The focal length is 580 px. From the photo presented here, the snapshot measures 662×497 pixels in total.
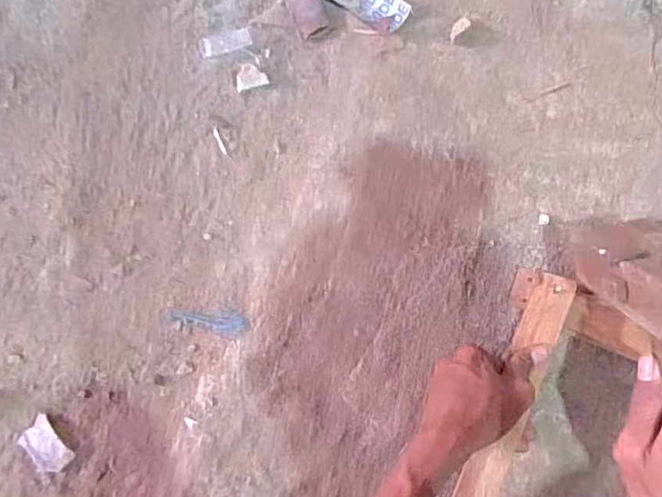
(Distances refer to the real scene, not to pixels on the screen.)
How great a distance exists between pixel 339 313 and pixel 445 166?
0.171 meters

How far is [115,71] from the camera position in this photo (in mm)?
608

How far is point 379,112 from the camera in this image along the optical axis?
22.04 inches

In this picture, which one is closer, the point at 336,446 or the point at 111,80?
the point at 336,446

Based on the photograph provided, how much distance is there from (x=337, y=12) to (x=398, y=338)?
0.324m

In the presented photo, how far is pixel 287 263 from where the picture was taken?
550mm

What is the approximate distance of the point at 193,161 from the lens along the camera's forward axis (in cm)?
59.1

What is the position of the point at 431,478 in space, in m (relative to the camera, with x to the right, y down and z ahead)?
(0.069, 0.157, 0.385)

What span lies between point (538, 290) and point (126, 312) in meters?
0.388

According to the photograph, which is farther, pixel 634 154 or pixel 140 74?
pixel 140 74

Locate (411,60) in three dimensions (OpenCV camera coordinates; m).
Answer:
(0.079, -0.181, 0.564)

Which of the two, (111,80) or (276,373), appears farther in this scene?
(111,80)

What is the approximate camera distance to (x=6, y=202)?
60.2 centimetres

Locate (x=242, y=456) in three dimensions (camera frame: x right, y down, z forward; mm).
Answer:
(-78, 188, 530)

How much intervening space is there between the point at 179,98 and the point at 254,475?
1.207ft

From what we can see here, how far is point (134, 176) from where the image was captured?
0.595m

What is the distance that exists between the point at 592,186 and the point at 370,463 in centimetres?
33.1

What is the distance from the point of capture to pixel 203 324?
565 mm

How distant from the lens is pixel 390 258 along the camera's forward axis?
537 mm

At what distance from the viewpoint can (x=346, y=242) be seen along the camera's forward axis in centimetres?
54.3

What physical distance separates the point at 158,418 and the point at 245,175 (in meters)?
0.243
